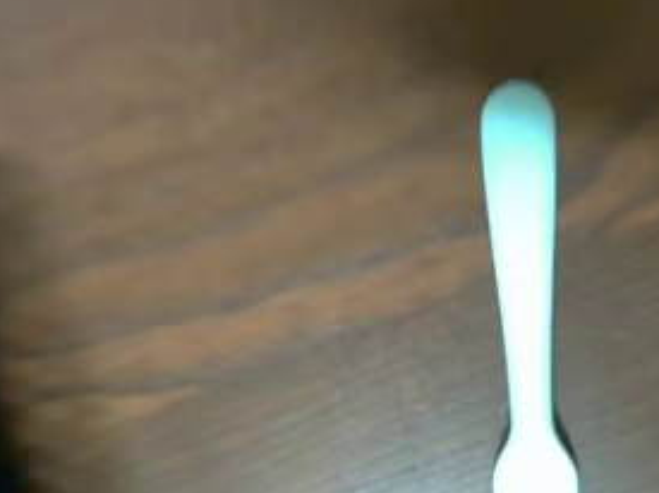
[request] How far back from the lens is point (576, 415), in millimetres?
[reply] 228mm
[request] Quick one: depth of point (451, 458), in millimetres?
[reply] 238mm
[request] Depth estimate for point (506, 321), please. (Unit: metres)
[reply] 0.235m
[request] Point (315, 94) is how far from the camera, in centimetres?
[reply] 25.5cm
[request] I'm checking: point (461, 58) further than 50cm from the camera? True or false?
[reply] False
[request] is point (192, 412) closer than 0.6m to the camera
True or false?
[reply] True
